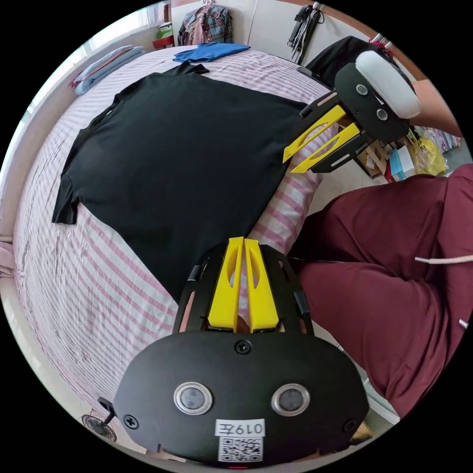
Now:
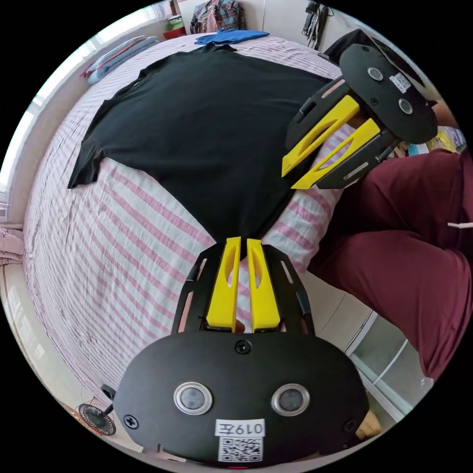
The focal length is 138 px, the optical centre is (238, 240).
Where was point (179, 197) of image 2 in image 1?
[141, 256]
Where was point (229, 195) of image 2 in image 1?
[179, 257]
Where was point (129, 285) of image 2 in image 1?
[113, 318]
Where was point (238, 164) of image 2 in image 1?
[186, 228]
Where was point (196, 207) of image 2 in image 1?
[155, 266]
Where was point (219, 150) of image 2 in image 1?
[170, 212]
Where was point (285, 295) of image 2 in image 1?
on the gripper
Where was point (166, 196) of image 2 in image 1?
[132, 252]
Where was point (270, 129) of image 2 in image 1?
[217, 185]
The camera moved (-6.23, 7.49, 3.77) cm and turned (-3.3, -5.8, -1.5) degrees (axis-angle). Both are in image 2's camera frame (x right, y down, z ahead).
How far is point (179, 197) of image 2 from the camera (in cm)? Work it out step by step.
Same point in image 1: (141, 256)
Lens distortion: too large to triangulate
Depth ~ 18.9 cm
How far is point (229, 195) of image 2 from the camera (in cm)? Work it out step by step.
Same point in image 1: (179, 257)
Lens distortion: small
Without the rotation = (179, 257) rotated by (3.3, 5.8, 1.5) degrees = (195, 247)
Parallax in y = 247 - 195 = 52 px
Pixels from centre = 247 - 240 = 7 px
Depth = (focal length * move down - pixels from centre * move ahead) / parallax = (138 * 7.49 - 7 * 3.77) / 52 = (1033.62 - 26.39) / 52 = 1007.23 / 52 = 19.4 cm
